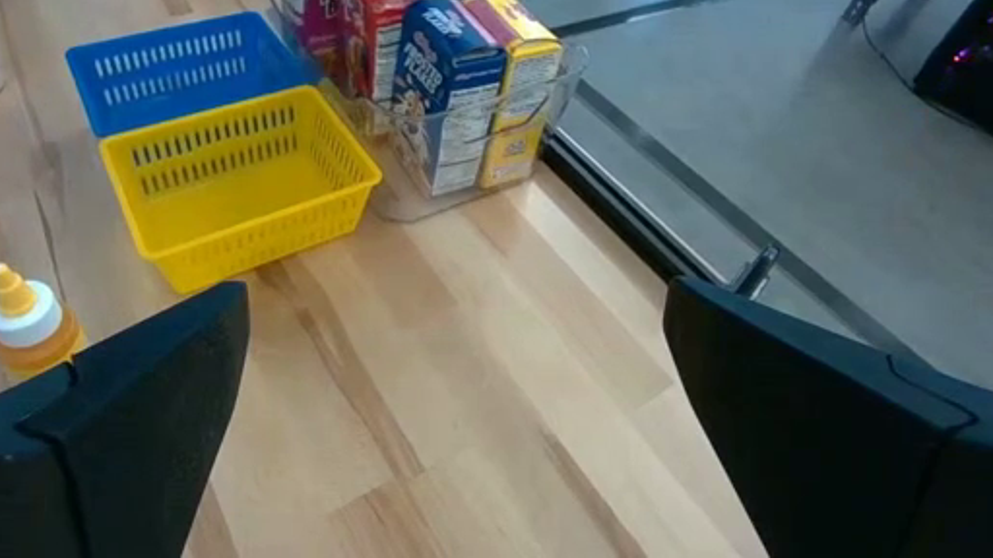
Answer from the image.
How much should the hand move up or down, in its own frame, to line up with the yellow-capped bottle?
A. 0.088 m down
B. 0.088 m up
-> A
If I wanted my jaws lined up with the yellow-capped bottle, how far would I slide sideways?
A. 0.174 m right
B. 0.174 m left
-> B
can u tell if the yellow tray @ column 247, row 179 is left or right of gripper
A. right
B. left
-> B
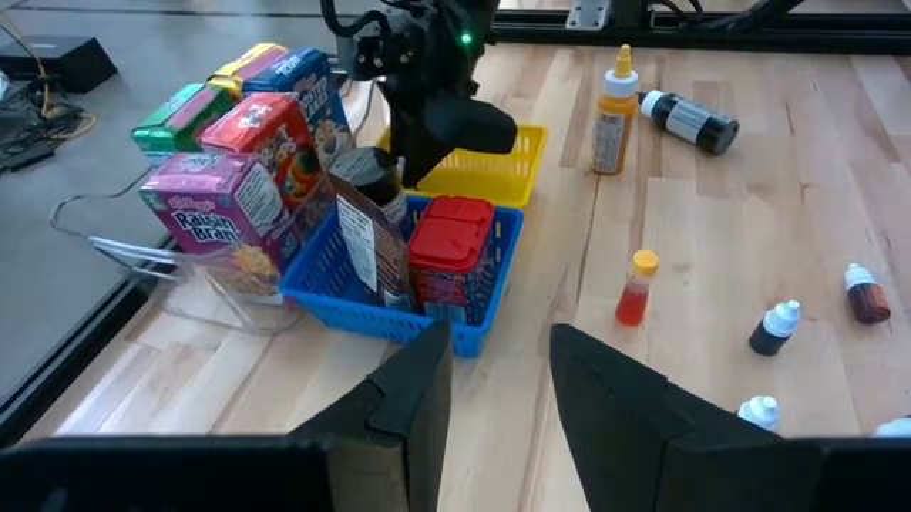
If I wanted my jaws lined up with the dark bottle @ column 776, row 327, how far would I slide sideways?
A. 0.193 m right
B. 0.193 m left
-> A
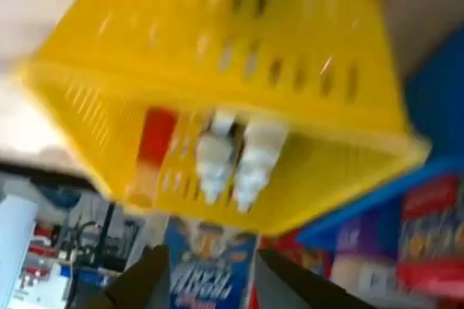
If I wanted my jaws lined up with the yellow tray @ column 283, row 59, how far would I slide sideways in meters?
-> 0.017 m right
